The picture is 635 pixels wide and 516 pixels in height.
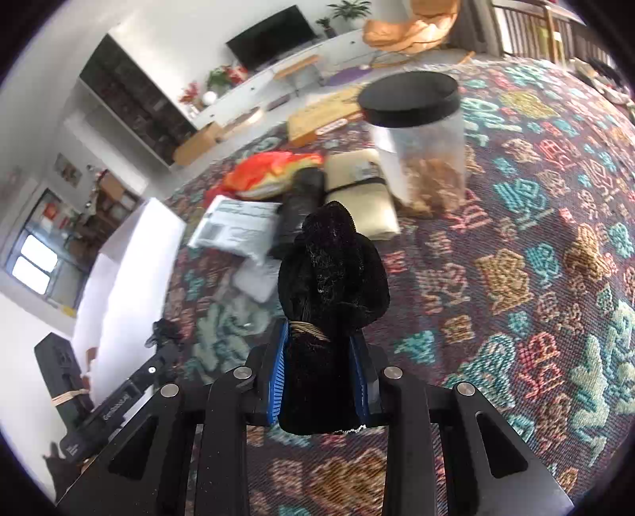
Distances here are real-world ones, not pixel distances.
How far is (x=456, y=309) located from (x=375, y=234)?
9.0 cm

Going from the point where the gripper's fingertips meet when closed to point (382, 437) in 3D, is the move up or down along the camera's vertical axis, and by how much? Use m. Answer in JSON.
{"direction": "down", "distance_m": 0.084}

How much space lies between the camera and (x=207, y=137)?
2.296m

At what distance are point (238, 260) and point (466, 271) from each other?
25.3 cm

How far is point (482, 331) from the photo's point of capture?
139 mm

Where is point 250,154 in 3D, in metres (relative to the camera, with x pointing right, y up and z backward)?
(-0.130, 0.220, -0.452)

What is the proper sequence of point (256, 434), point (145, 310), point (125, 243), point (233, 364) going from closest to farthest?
point (256, 434) < point (233, 364) < point (145, 310) < point (125, 243)

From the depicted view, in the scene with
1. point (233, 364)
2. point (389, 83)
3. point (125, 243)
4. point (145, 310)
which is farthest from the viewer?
point (125, 243)

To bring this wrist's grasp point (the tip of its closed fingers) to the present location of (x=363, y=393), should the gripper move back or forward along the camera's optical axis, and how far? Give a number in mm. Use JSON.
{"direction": "back", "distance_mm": 59}

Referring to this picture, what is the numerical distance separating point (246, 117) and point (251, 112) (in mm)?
93

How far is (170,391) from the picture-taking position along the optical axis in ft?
0.209

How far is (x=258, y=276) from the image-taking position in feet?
0.828

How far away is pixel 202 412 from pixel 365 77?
2.338 meters

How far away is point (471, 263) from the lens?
0.545 feet

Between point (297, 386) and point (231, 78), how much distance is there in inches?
119.35

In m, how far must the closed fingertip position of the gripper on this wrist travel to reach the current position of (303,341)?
0.026

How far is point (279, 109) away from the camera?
205.8 centimetres

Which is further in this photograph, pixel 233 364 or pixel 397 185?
pixel 233 364

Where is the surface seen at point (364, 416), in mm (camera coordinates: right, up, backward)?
(16, -47, -64)

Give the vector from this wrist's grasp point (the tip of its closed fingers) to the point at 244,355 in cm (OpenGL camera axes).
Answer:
(-7.0, -5.4, -9.4)

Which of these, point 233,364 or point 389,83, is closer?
point 389,83

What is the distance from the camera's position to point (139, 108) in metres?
2.082

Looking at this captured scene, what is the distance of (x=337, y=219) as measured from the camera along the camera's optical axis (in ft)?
0.407

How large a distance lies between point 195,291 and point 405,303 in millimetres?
268

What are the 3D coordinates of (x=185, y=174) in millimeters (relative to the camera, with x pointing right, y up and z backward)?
(-1493, 1034, -2433)

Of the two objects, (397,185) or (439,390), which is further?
(397,185)

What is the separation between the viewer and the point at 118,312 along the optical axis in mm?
264
